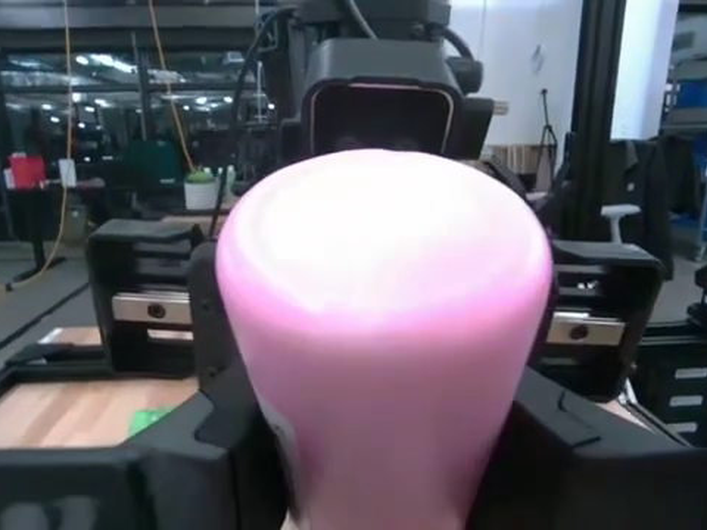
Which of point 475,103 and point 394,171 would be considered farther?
point 475,103

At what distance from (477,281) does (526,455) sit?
3.2 cm

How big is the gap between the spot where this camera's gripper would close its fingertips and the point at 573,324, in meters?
0.089

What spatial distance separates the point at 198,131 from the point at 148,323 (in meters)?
3.593

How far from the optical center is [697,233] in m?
3.646

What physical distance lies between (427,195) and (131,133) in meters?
3.992

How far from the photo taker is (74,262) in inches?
142.03

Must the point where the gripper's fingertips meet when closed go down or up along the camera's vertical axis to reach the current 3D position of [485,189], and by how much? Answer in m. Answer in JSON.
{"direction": "up", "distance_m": 0.032}

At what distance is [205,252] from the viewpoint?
0.144 m

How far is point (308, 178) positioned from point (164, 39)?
4098mm

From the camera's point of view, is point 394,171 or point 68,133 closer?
point 394,171

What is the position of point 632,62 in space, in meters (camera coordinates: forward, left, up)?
(3.197, -1.817, 1.321)

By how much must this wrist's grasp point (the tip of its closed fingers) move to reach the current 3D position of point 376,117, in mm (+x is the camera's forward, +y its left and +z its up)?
(42, -3, 67)

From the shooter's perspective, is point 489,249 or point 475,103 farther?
point 475,103

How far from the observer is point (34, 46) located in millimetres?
3369

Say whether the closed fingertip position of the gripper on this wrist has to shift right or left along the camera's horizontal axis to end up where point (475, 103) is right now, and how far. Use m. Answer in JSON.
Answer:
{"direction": "right", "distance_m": 0.034}

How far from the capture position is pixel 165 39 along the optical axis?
3522 millimetres

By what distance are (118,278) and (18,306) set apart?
133.05 inches

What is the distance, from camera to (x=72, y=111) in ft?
11.297

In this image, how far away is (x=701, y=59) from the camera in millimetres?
3610

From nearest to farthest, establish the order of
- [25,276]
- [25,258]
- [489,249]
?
[489,249]
[25,276]
[25,258]

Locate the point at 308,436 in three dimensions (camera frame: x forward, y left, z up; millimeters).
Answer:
(68, 7, -25)

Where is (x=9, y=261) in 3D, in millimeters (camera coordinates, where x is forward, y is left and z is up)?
(3559, 2692, 30)

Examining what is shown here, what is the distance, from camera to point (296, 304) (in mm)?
61

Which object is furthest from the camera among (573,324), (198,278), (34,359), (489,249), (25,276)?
(25,276)

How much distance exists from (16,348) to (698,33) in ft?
16.068

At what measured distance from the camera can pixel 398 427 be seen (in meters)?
0.065
